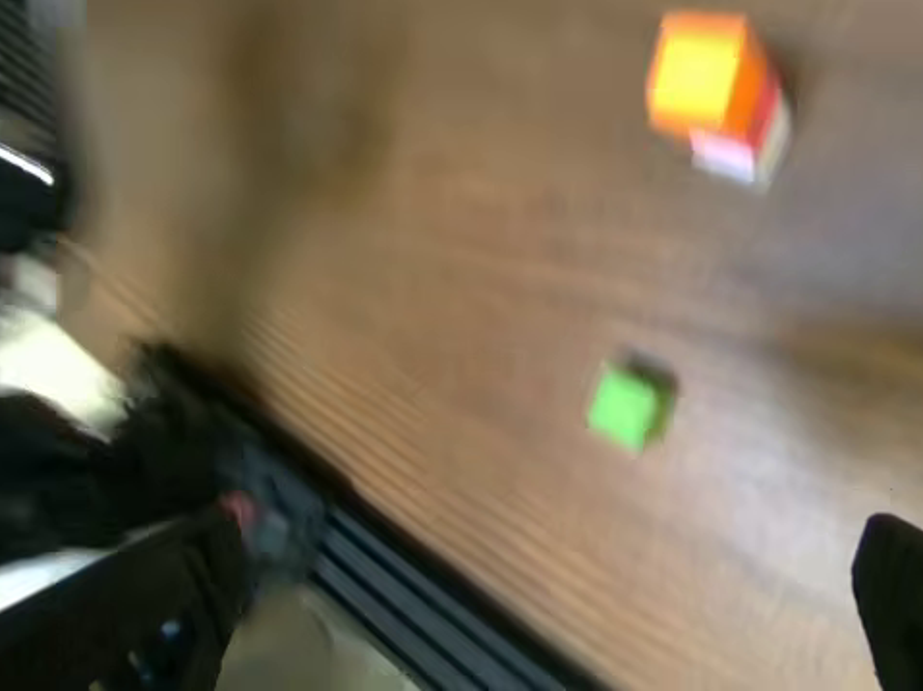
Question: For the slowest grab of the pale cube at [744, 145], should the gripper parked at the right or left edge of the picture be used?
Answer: left

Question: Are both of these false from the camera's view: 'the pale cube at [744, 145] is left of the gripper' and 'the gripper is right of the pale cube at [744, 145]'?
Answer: yes

